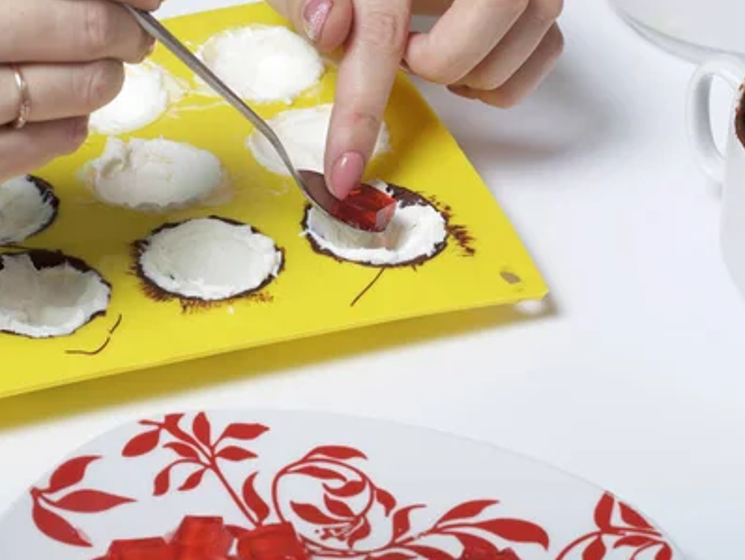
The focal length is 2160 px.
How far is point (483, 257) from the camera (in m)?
0.56
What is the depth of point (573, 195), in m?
0.60
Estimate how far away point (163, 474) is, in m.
0.51
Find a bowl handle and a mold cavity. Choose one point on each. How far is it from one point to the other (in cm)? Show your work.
Bowl handle: pixel (704, 113), depth ≈ 58.6 cm
Mold cavity: pixel (388, 244), depth ≈ 56.9 cm
Gap across the image ≈ 9.3 cm
Depth gap = 58.6 - 56.9 = 1.7 cm
Straight-line distance = √(gap across the image² + depth gap²) = √(9.3² + 1.7²) = 9.5 cm
